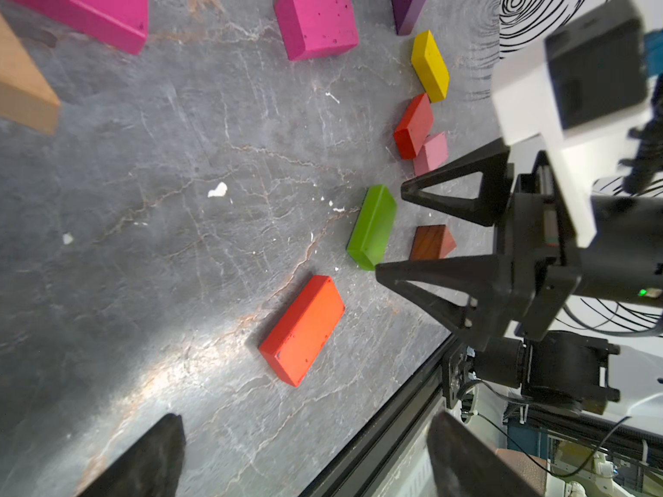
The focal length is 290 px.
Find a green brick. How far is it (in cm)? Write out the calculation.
Position in the image: (371, 226)
Endpoints: (360, 267), (387, 187)
Apparent size = √((387 - 360)² + (267 - 187)²) = 84 px
True size ≈ 6.5 cm
Depth = focal length · true size / apparent size = 290 · 6.5 / 84 = 22.4 cm
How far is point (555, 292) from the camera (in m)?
0.145
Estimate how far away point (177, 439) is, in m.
0.091
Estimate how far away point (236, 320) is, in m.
0.155
